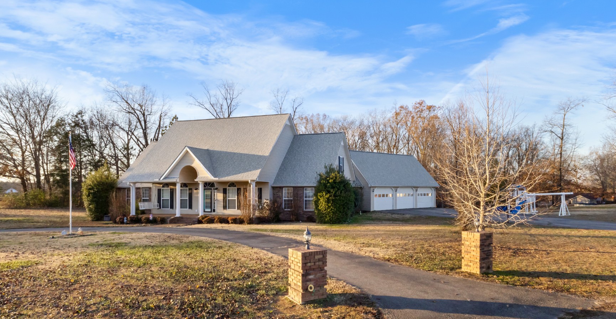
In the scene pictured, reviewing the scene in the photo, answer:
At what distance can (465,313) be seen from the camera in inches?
265

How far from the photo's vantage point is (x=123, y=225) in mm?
24446

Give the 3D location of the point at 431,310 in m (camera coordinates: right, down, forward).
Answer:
(2.27, 2.78, 6.88)

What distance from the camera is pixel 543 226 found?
20.8m

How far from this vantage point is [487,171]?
11.0m

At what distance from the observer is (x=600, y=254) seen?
12231 millimetres

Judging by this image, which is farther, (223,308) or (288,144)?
(288,144)

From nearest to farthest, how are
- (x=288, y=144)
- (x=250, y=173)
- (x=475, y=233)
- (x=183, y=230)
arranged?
(x=475, y=233), (x=183, y=230), (x=250, y=173), (x=288, y=144)

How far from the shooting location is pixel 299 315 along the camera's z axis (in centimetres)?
654

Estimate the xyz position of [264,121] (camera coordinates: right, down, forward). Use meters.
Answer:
(-3.34, -2.91, 30.09)

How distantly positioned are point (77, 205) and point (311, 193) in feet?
94.3

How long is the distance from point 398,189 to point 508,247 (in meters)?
21.8

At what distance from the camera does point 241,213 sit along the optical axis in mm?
24793

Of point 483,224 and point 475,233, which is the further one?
point 483,224

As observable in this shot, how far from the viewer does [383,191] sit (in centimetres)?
3364

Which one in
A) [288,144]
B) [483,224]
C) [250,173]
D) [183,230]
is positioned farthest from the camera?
[288,144]

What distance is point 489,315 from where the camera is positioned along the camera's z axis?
667 cm

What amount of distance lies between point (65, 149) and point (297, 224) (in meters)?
31.5

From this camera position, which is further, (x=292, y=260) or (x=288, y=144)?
(x=288, y=144)

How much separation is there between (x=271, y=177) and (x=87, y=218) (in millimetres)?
13820

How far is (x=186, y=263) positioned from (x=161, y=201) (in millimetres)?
19637

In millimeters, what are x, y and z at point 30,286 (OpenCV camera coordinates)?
(-5833, 2688, 8268)

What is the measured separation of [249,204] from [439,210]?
19530mm
